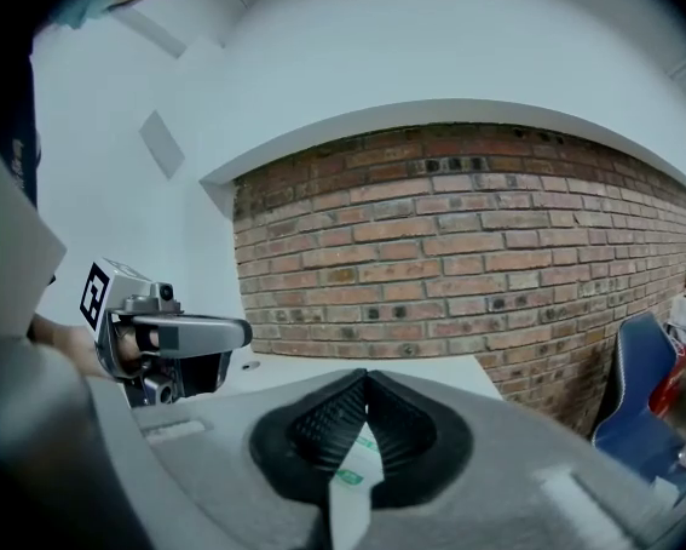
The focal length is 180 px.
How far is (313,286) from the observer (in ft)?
1.919

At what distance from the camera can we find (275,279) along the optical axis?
2.070 ft

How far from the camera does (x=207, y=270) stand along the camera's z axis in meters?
0.585

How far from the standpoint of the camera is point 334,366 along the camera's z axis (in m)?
0.535

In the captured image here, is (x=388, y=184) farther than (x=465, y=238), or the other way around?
(x=388, y=184)

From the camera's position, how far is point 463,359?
1.424ft

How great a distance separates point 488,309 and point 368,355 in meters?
0.388

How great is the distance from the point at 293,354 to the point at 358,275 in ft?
1.232

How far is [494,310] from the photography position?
0.419m

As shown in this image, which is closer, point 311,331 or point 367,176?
point 367,176

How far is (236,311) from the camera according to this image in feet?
2.186

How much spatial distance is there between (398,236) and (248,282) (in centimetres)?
56.4

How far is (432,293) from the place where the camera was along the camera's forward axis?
47.5 cm

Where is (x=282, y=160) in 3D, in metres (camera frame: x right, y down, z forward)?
(-0.228, -0.417, 0.604)

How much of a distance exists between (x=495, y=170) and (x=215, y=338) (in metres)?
0.711

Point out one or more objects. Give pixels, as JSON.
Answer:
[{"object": "pack", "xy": [350, 471]}]

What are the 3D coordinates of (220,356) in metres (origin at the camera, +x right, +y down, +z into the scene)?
(-0.122, 0.079, 0.156)
